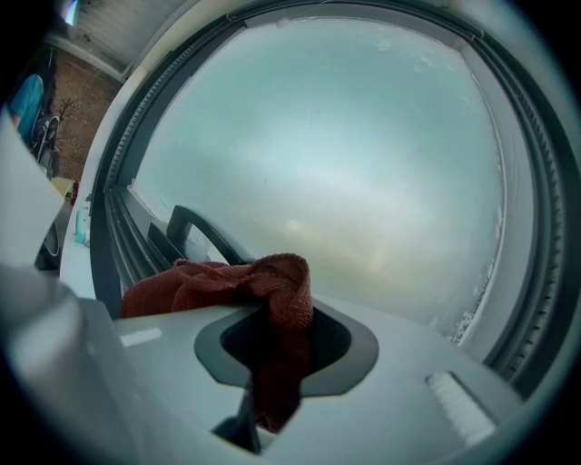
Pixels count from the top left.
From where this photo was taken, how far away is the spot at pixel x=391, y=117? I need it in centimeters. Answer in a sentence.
The spot at pixel x=391, y=117 appears at a camera distance of 10 cm.
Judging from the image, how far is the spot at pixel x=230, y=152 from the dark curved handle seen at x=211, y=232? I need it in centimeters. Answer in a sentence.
The dark curved handle seen at x=211, y=232 lies at a distance from the spot at pixel x=230, y=152 of about 11 cm.
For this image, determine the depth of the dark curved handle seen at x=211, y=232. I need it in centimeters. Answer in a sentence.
From the viewpoint of this photo, the dark curved handle seen at x=211, y=232 is 10 cm away.
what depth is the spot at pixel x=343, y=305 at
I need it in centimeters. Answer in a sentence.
The spot at pixel x=343, y=305 is at a depth of 12 cm.
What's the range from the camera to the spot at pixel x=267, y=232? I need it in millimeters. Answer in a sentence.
The camera is separated from the spot at pixel x=267, y=232 by 135 mm.
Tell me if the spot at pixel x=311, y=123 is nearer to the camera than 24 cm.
yes
